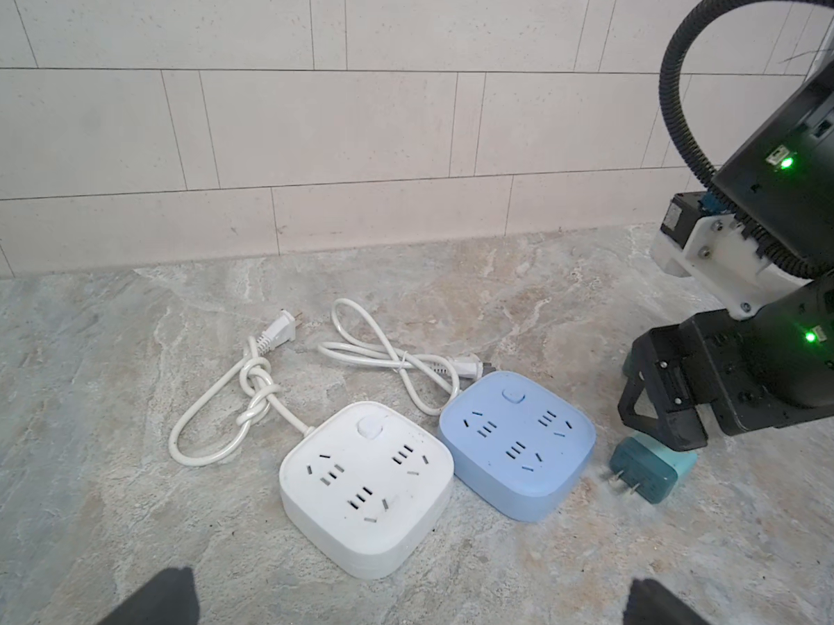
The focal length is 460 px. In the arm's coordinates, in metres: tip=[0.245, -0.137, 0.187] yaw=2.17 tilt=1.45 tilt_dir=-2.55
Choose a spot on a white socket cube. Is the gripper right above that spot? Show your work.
White socket cube: pixel (367, 484)
Spot straight below the gripper: below the picture
Offset right in the picture ≈ -0.018 m
Offset up in the picture ≈ 0.146 m
Picture right, in the arm's axes = (cos(yaw), sin(yaw)) = (cos(2.17), sin(2.17)) = (-0.564, 0.826)
Picture up, in the arm's axes = (-sin(yaw), cos(yaw)) = (-0.826, -0.564)
Move = offset right × picture right + offset up × picture up = -0.018 × (-0.564, 0.826) + 0.146 × (-0.826, -0.564) = (-0.110, -0.097) m
Target = tip + move = (0.245, -0.137) + (-0.110, -0.097) = (0.135, -0.234) m
Length of the move = √((-0.110)² + (-0.097)²) = 0.147 m
Lined up (within 0.02 m)? 0.147 ≥ 0.02, so no
